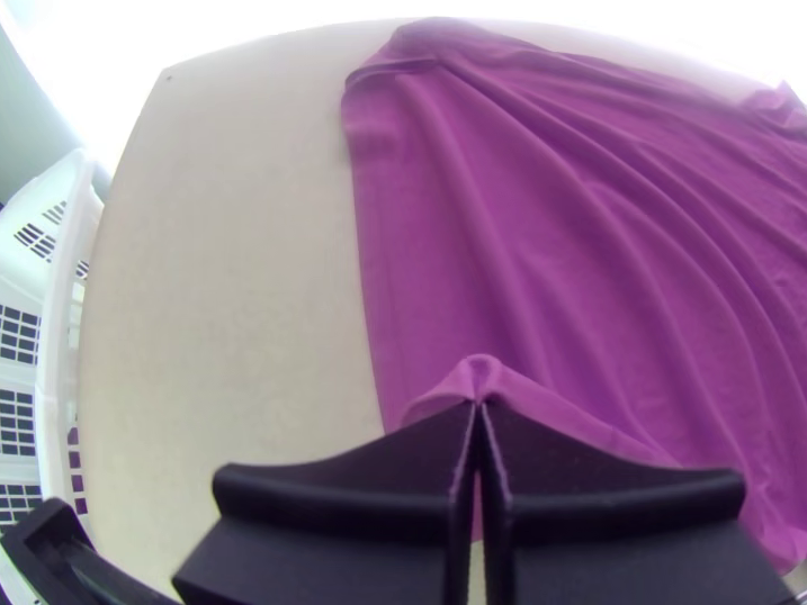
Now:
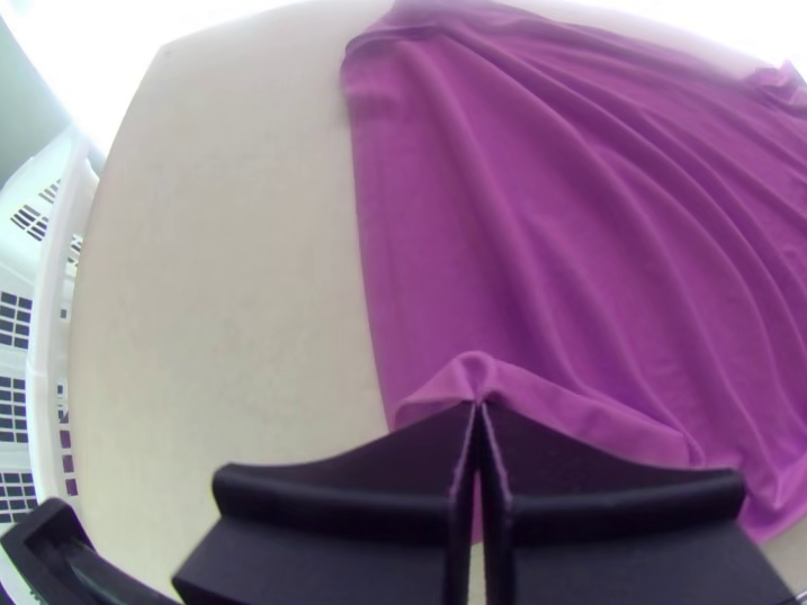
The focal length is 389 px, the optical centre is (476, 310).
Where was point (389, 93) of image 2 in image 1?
[389, 131]
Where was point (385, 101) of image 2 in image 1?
[384, 139]
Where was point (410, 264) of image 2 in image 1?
[409, 304]
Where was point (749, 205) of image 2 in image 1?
[741, 235]
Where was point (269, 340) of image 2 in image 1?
[275, 374]
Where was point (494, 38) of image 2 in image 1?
[492, 71]
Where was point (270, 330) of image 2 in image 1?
[276, 364]
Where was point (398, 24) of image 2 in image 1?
[398, 57]
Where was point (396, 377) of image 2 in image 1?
[397, 411]
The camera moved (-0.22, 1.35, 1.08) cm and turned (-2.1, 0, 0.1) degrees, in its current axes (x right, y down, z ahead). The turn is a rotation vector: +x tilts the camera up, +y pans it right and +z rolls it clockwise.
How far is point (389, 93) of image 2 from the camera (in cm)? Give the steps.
Match in image 1: (389, 131)
Lens distortion: too large to triangulate
Depth: about 23.9 cm
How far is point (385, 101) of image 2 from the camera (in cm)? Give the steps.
Match in image 1: (384, 139)
Lens distortion: too large to triangulate
Depth: about 23.7 cm
